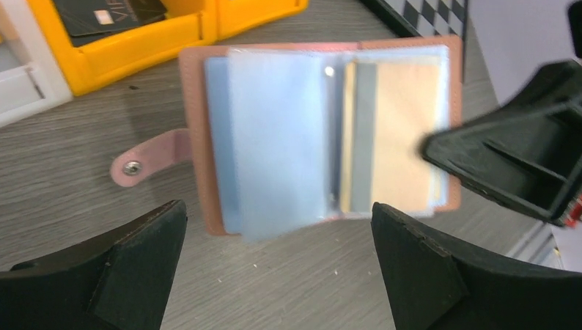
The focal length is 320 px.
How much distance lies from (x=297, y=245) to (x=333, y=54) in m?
0.195

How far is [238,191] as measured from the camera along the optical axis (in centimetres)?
17.0

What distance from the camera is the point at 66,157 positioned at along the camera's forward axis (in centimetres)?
21.6

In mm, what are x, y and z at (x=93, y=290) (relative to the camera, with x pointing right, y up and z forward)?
(-48, -31, 75)

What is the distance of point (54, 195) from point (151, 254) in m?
0.150

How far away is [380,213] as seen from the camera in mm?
137

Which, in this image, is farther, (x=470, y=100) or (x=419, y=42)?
(x=470, y=100)

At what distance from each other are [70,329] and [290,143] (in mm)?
125

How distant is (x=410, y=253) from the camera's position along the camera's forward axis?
0.343ft

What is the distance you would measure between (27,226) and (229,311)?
157 mm

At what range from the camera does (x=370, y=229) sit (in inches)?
14.46

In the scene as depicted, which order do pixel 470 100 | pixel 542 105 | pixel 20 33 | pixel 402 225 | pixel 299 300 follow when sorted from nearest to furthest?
pixel 402 225
pixel 20 33
pixel 542 105
pixel 299 300
pixel 470 100

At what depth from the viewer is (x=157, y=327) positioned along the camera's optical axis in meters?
0.114

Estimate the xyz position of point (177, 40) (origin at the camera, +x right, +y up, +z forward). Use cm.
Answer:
(-8.7, 9.5, 24.0)

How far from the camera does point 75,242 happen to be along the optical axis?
20.9cm

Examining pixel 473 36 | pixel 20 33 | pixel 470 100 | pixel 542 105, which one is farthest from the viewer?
pixel 473 36

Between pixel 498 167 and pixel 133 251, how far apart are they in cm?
19.5

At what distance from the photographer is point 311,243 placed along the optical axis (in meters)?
0.318

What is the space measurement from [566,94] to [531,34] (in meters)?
0.527

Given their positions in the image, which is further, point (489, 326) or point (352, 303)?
point (352, 303)

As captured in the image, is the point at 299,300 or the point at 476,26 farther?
the point at 476,26

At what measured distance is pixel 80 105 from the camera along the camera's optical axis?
22.7 centimetres

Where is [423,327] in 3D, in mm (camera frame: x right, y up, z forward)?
(40, -50, 96)
